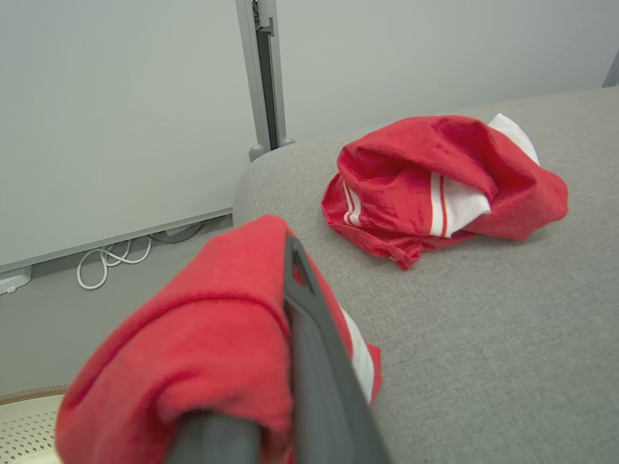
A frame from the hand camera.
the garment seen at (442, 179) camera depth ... 260 mm
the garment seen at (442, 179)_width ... 109 mm
